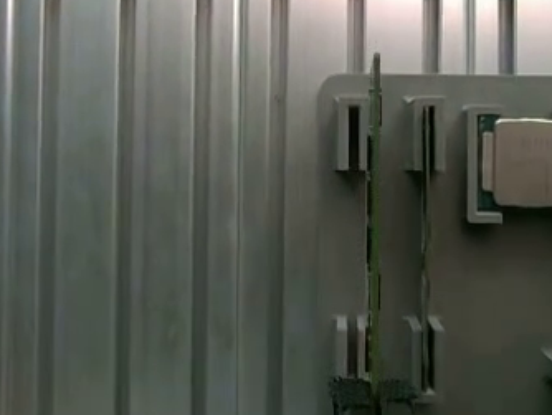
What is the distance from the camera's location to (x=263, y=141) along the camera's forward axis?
340 millimetres

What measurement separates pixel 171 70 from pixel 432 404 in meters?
0.217

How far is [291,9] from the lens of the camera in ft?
1.099

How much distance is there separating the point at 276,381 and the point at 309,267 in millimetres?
62

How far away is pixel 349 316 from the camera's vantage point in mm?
333

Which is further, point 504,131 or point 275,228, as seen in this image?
point 275,228

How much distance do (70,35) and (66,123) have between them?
0.151ft

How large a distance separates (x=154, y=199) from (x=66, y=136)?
0.056 metres

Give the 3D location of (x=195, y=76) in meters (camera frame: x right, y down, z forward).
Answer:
(-0.042, -0.069, 0.344)

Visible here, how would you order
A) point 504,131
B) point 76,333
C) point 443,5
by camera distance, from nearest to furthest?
point 504,131
point 443,5
point 76,333

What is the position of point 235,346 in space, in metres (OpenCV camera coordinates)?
(-0.020, 0.071, 0.347)

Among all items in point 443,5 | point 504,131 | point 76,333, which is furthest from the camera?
point 76,333

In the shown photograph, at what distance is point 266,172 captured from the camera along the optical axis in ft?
1.119

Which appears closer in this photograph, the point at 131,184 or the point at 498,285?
the point at 498,285

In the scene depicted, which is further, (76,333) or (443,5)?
(76,333)

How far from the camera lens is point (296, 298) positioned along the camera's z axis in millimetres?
341

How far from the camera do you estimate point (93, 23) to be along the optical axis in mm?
344

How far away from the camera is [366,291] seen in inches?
12.89

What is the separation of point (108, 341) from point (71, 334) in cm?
1.9

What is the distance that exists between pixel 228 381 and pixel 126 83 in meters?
0.164

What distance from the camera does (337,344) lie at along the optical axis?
0.320 m

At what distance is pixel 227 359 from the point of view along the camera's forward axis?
0.347 meters

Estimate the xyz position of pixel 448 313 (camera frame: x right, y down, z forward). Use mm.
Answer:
(88, 54, 329)
